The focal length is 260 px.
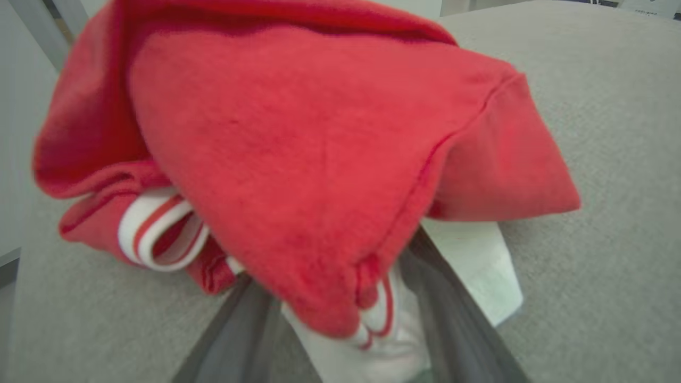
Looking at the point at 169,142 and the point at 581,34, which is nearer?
the point at 169,142

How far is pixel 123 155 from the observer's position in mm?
88

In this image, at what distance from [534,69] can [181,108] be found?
11.45 inches

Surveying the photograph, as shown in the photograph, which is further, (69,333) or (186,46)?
(69,333)

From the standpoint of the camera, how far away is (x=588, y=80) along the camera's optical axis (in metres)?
0.22

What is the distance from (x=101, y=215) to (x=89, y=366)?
6.6 centimetres

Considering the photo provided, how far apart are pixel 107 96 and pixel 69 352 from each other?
0.365 feet

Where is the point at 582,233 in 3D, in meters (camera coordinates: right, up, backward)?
(0.107, -0.019, -0.110)

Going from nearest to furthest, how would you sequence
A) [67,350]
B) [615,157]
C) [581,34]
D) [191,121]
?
[191,121], [67,350], [615,157], [581,34]

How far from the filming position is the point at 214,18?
7.6cm

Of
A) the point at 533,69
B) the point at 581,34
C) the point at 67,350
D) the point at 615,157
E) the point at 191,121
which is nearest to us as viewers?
the point at 191,121

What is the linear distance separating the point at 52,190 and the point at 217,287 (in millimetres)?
66

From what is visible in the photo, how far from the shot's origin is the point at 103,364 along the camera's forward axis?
0.10 meters

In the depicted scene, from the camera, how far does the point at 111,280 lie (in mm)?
119

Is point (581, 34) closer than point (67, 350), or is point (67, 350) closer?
point (67, 350)

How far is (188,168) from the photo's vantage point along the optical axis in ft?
0.21

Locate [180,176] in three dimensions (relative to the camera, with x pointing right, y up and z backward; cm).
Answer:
(-4.0, 0.4, -6.6)

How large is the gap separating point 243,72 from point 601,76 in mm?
315

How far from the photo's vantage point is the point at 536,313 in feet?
0.29

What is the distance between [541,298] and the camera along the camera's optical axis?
3.62 inches

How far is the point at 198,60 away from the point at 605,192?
185 mm

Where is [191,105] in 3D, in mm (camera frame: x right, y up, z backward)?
(-37, 22, -65)

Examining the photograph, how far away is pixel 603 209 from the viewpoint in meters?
0.12
